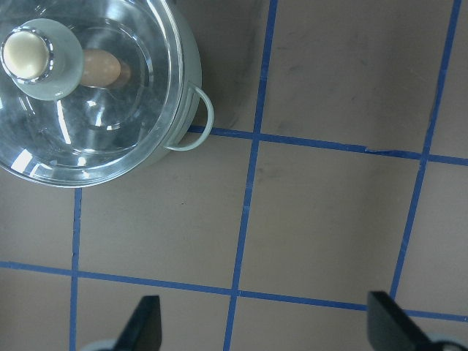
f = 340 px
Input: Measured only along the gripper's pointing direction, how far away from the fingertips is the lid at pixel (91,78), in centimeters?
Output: I'd say 22.1cm.
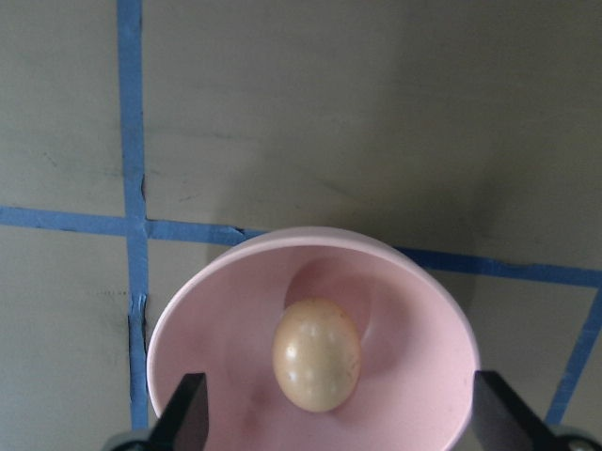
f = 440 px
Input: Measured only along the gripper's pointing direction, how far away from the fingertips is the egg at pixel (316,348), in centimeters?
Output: I'd say 3.2cm.
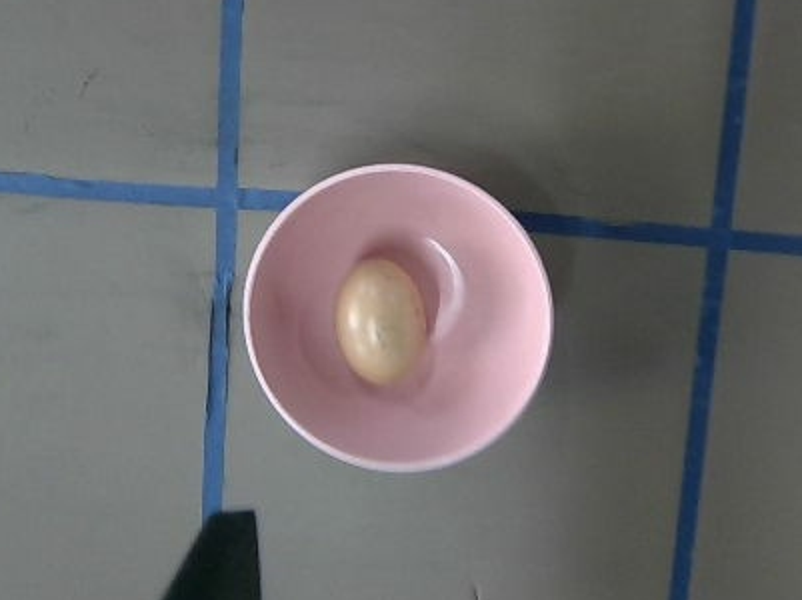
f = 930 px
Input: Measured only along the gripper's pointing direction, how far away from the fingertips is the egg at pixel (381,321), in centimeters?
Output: I'd say 28.7cm.
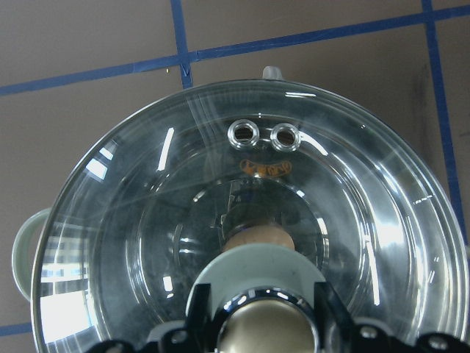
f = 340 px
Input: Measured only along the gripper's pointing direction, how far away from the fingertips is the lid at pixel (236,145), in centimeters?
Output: I'd say 8.7cm.
